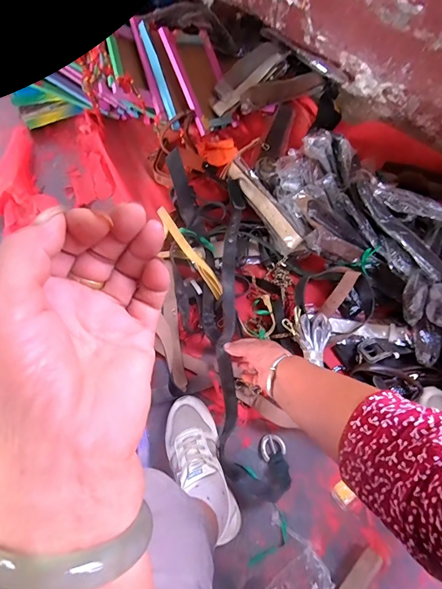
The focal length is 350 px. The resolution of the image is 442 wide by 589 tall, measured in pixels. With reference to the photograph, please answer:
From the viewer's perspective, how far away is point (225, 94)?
86.5 centimetres

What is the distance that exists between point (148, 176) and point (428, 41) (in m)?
0.687

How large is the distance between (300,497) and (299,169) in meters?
0.616

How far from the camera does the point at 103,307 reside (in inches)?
7.03

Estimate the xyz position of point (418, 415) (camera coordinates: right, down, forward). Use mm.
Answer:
(170, 104, 305)

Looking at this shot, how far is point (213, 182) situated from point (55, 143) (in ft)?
1.340

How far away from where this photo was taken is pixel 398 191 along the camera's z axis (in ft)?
2.429

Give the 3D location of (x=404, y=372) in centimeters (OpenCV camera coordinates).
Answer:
(35.9, 15.3, 69.1)

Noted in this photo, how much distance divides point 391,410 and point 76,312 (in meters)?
0.285

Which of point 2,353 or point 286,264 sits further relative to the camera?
point 286,264

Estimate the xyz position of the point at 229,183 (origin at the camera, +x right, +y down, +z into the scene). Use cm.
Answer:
(2.0, -25.9, 82.3)

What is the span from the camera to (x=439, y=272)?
67.2 cm

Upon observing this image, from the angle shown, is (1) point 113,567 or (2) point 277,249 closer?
(1) point 113,567

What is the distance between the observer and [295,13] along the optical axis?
0.891m

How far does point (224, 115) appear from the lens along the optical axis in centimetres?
86.4

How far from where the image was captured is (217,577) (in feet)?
2.026

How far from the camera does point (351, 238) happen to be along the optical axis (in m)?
0.720

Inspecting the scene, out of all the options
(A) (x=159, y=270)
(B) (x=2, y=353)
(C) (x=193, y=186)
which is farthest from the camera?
(C) (x=193, y=186)

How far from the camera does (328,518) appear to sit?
62.5cm

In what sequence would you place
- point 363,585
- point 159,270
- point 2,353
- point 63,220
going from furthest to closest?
point 363,585 > point 159,270 > point 63,220 > point 2,353

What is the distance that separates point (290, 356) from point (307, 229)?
1.139 feet

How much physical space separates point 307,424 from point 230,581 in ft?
1.323

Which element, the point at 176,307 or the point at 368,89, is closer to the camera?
the point at 176,307
